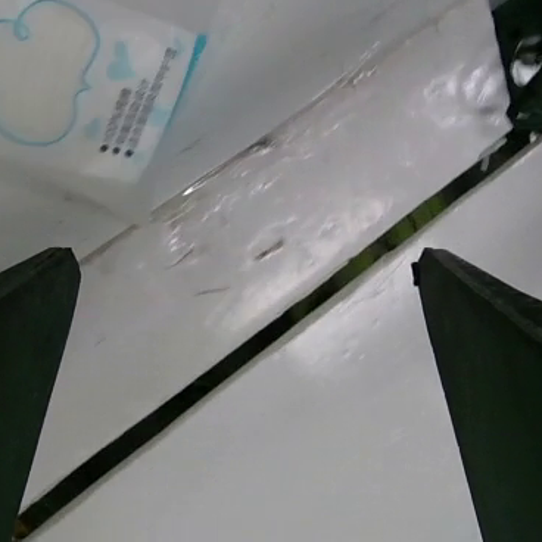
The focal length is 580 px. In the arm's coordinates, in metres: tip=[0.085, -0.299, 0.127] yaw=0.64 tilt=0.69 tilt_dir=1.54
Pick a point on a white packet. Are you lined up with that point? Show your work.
White packet: at (2, 78)
Spot straight below the gripper: (151, 166)
Error right in the image ≈ -0.047 m
Error up in the image ≈ 0.040 m
Image right, in the arm's axes = (cos(yaw), sin(yaw)) = (cos(0.64), sin(0.64)) = (0.802, 0.597)
Image up, in the arm's axes = (-sin(yaw), cos(yaw)) = (-0.597, 0.802)
Move = error right × image right + error up × image up = -0.047 × (0.802, 0.597) + 0.040 × (-0.597, 0.802) = (-0.062, 0.004) m
Goal = tip + move = (0.085, -0.299) + (-0.062, 0.004) = (0.023, -0.295) m
Distance to move = √((-0.062)² + 0.004²) = 0.062 m
Lined up (within 0.02 m)? 0.062 ≥ 0.02, so no
